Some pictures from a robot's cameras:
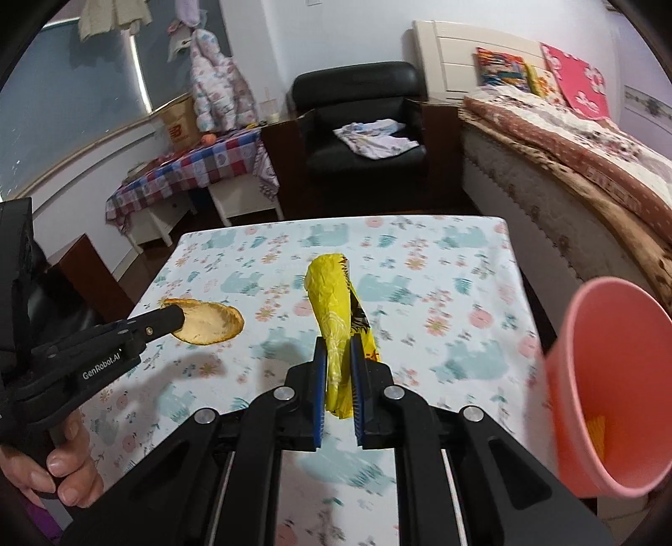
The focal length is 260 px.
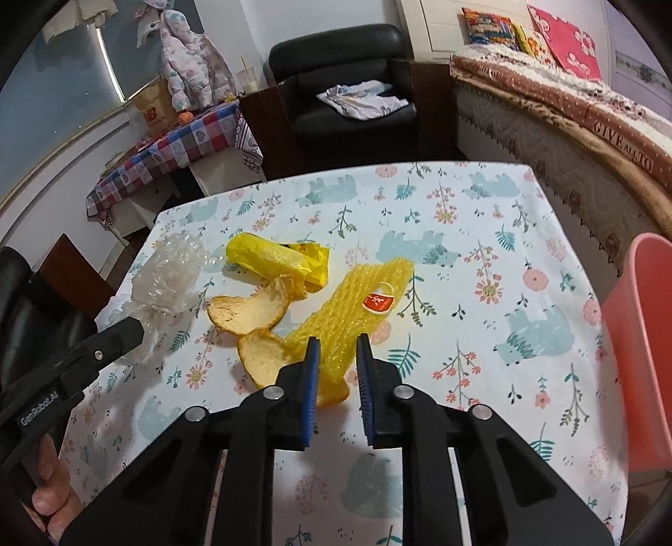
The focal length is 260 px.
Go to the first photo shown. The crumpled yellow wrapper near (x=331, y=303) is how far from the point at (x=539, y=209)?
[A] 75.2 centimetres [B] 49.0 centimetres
[A] 75.2 centimetres
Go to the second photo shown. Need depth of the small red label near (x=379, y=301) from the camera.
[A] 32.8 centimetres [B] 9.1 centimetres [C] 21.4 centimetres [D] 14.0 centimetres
[D] 14.0 centimetres
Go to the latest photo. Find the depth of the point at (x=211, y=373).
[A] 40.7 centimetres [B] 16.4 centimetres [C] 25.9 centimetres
[B] 16.4 centimetres
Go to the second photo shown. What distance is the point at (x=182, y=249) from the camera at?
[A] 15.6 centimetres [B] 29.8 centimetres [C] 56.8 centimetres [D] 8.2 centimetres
[A] 15.6 centimetres
